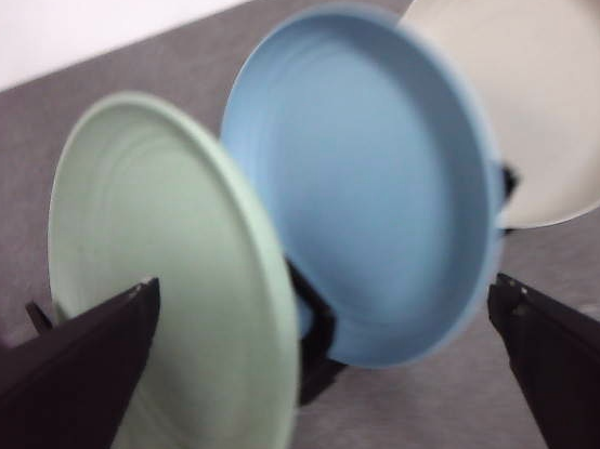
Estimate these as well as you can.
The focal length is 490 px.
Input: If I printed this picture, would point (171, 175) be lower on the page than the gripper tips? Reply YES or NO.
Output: NO
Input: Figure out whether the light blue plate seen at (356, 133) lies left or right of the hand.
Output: right
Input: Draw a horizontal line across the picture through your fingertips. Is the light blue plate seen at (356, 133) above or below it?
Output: above
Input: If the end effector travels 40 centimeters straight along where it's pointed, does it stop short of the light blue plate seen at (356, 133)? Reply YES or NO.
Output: NO
